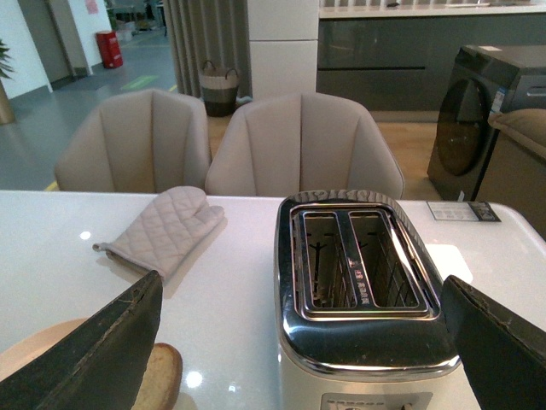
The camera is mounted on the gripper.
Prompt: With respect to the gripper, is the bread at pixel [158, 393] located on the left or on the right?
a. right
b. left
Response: b.

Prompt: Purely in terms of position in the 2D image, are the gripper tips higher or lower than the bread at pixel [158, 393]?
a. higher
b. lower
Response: a.

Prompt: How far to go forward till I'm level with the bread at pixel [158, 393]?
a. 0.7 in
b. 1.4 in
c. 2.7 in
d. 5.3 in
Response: d.

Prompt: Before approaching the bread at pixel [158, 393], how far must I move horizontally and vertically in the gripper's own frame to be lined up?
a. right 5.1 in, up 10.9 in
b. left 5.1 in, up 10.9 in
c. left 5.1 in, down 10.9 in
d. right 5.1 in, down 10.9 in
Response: c.

